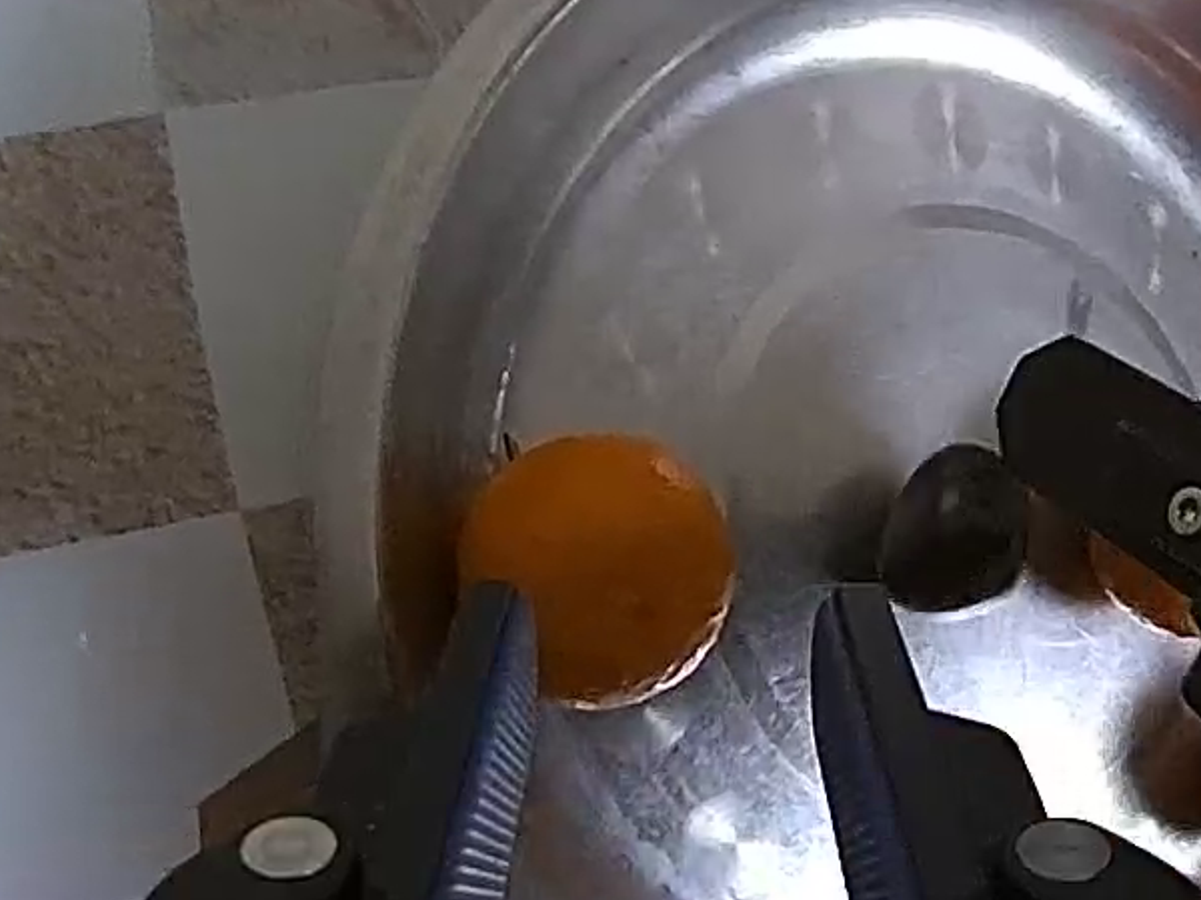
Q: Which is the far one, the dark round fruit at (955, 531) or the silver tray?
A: the silver tray
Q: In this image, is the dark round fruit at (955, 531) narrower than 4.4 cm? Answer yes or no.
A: yes
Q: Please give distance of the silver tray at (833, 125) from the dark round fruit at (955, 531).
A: roughly 7.5 cm
